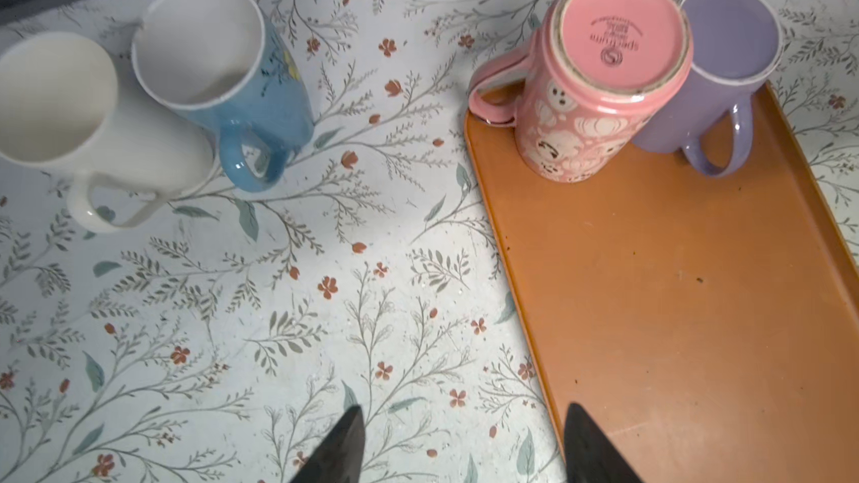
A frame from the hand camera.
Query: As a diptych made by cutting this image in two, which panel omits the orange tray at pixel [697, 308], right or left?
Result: Left.
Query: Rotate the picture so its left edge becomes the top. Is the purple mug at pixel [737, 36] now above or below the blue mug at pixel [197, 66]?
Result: Below.
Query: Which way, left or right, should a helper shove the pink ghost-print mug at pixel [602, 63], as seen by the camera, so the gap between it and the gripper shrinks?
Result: Left.
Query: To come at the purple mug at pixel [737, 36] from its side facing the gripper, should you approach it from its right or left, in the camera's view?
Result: Left.
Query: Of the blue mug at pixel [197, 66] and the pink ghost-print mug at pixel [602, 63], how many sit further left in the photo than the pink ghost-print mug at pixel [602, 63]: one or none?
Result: One.
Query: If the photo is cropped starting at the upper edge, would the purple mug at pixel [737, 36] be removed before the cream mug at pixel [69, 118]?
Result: Yes.
